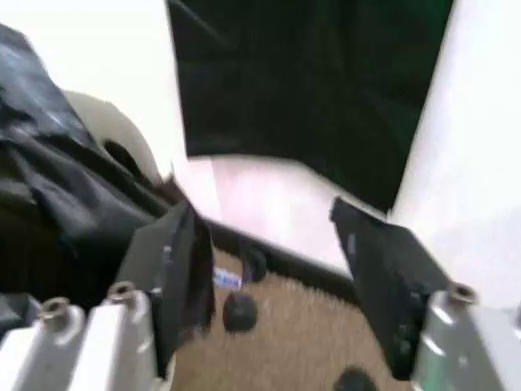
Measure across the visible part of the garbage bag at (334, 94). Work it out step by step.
Actual size ~ 29.9 cm
Edge pixels: (181, 94), (425, 94)
Apparent size = 425 - 181 = 244 px
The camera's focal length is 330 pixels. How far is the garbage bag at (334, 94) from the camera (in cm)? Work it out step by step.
Depth = focal length * actual size / apparent size = 330 * 29.9 / 244 = 40.4 cm
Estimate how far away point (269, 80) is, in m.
0.406
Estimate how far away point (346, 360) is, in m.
0.522
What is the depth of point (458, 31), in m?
0.319
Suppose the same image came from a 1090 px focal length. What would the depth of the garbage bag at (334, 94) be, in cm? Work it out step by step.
Depth = focal length * actual size / apparent size = 1090 * 29.9 / 244 = 133.6 cm
